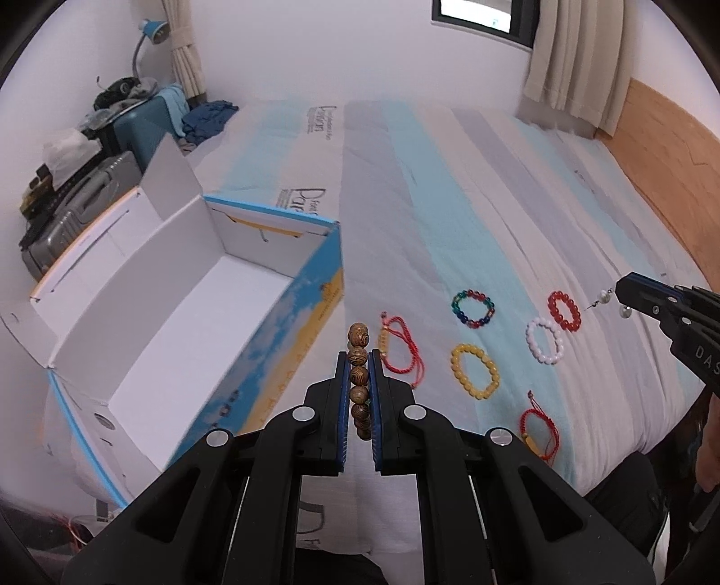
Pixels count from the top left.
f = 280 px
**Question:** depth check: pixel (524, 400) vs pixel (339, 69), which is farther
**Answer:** pixel (339, 69)

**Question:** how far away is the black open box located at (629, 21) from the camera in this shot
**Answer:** not found

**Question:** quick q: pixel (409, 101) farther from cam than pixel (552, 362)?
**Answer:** yes

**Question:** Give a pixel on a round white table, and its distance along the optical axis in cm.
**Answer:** not found

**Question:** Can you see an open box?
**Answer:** yes

